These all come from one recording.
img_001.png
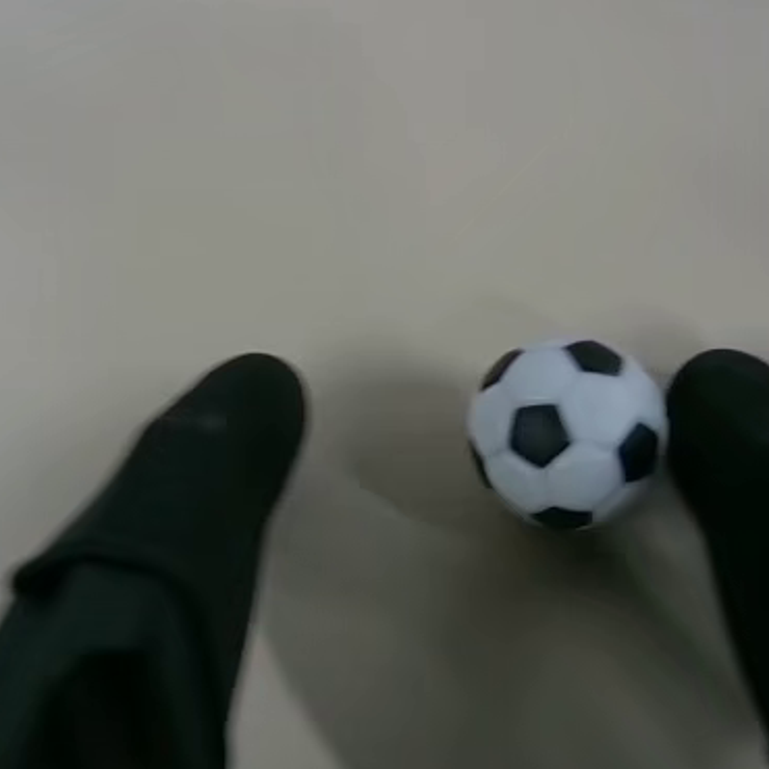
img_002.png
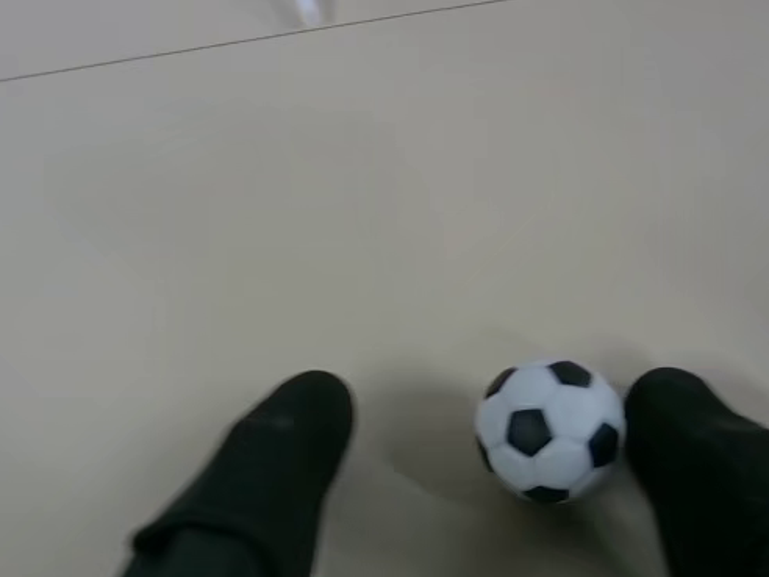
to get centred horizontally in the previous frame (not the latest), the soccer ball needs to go left.
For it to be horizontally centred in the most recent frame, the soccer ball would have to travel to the left.
